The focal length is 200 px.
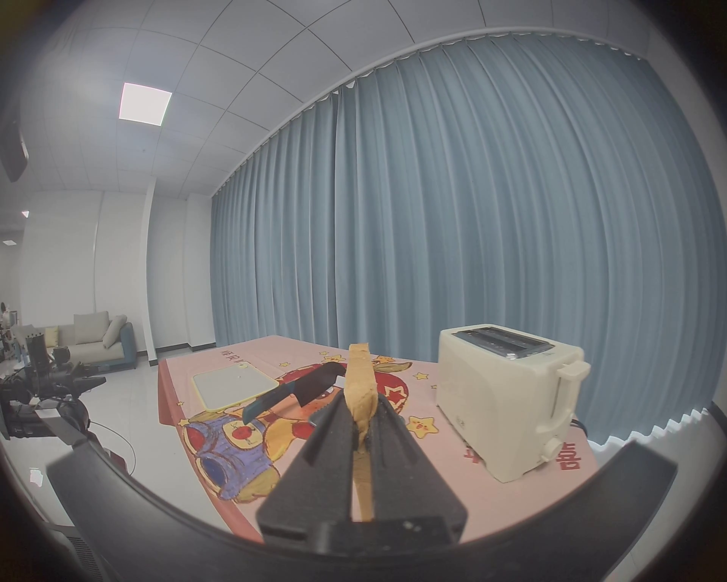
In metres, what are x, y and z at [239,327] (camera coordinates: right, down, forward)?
(-1.669, 0.488, 2.368)

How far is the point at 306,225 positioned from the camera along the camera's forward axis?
1.552m

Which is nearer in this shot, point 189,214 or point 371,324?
point 371,324

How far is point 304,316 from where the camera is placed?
1.621 meters

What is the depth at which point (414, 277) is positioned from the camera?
43.75 inches

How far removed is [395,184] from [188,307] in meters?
3.771

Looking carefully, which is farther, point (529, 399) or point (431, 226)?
point (431, 226)

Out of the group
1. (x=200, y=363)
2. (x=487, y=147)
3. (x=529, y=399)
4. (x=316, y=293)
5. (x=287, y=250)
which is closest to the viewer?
(x=529, y=399)

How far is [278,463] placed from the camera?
21.6cm

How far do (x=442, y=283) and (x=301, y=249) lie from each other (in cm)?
115.4

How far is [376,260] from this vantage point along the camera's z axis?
49.70 inches

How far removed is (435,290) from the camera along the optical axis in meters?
1.039

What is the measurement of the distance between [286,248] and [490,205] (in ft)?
5.268

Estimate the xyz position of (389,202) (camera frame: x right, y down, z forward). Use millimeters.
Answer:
(158, -545, 1139)

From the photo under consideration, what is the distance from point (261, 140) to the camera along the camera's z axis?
6.400 ft

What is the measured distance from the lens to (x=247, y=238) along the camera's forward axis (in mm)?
2137

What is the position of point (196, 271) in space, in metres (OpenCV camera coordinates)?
(-2.979, -0.349, 2.854)

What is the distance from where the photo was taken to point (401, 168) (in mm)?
1098

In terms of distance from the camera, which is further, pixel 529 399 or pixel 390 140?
pixel 390 140

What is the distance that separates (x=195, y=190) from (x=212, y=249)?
3.929 ft

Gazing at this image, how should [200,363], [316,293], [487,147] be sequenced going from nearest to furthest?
[200,363] → [487,147] → [316,293]

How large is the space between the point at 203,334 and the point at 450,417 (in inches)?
159.63

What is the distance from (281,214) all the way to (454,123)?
159.6 cm
